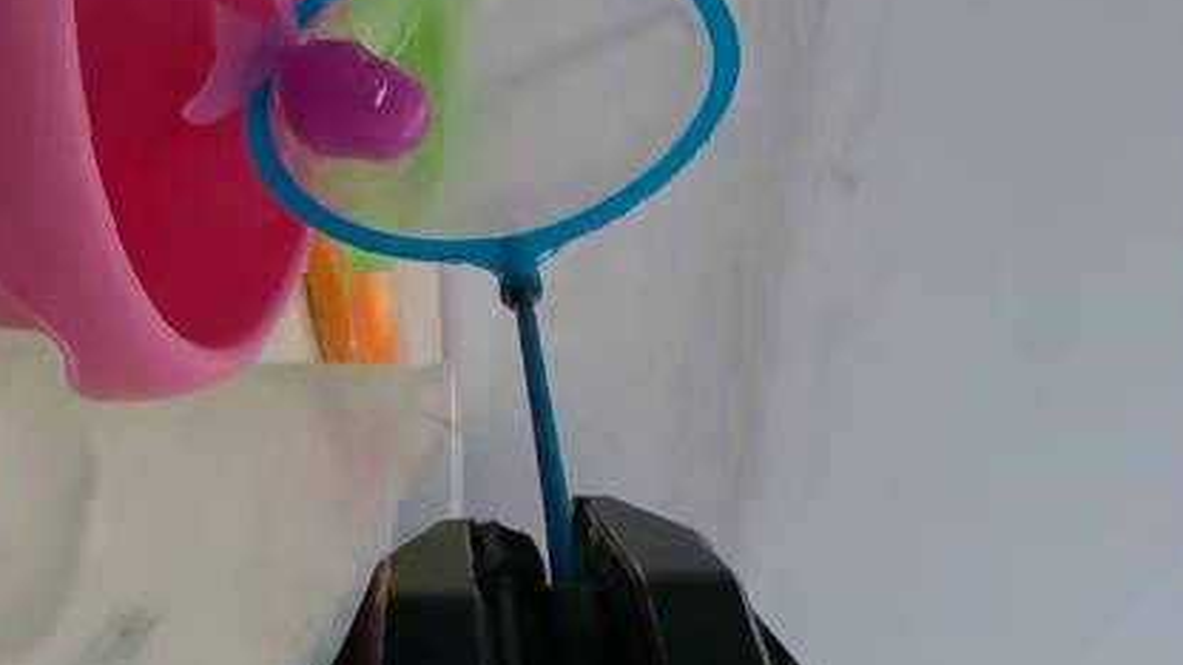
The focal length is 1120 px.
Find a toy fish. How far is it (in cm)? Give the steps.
Location: (351, 106)
Endpoints: (214, 18), (413, 77)
Apparent size = sqrt((413 - 214)**2 + (77 - 18)**2) = 208 px
Actual size ~ 3.4 cm
Depth = focal length * actual size / apparent size = 1120 * 3.4 / 208 = 18.3 cm
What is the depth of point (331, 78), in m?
0.177
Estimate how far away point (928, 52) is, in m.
0.567
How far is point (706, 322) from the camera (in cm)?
66.4
